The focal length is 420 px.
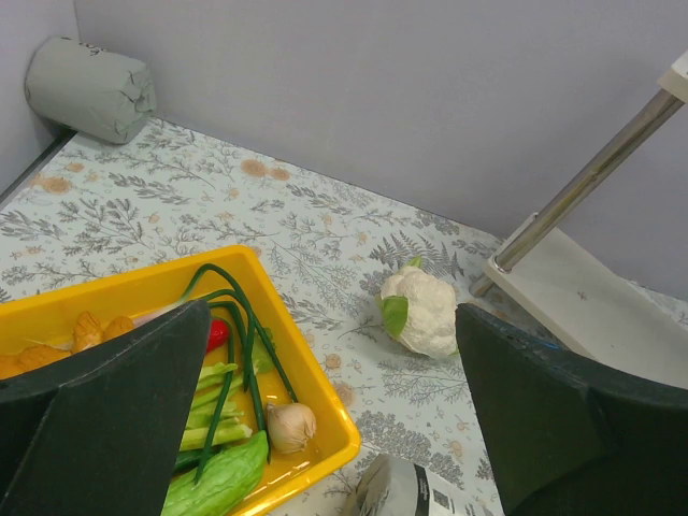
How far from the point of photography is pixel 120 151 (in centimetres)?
57.5

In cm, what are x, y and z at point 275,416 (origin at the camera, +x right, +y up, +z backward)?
(-5.5, -14.3, -38.9)

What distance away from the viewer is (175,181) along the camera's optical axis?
57.3 cm

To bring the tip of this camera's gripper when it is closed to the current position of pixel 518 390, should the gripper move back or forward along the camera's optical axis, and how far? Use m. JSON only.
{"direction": "back", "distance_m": 0.049}

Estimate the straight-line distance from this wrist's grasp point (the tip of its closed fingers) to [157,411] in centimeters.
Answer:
6.4

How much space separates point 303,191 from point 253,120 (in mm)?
133

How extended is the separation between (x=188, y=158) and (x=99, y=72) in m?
0.149

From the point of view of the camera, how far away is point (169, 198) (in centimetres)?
55.1

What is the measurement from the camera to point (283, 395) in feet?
1.421

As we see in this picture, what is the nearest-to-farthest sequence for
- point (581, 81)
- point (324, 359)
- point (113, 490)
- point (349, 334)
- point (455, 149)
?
1. point (113, 490)
2. point (324, 359)
3. point (349, 334)
4. point (581, 81)
5. point (455, 149)

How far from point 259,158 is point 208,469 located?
0.459m

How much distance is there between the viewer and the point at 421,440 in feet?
1.495

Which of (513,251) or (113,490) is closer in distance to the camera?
(113,490)

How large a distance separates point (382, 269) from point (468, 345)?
457mm

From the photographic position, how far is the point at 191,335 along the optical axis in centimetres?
13.2

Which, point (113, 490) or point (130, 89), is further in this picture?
point (130, 89)

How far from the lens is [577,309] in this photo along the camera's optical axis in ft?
1.877

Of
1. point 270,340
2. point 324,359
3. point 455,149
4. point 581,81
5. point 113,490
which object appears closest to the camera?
point 113,490

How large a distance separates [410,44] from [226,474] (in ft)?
1.729

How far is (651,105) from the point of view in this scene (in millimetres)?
393

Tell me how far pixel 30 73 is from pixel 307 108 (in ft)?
1.137

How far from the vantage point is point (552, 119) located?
58.5 cm

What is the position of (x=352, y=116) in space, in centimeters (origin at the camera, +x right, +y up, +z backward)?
(2.4, 21.3, -61.7)

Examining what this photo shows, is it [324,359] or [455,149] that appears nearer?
[324,359]

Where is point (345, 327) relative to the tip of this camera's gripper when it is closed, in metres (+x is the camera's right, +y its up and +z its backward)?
(0.014, -0.061, -0.364)

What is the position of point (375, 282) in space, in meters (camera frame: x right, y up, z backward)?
(0.055, -0.028, -0.575)

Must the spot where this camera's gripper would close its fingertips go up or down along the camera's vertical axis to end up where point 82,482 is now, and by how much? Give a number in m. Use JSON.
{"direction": "down", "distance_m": 0.023}
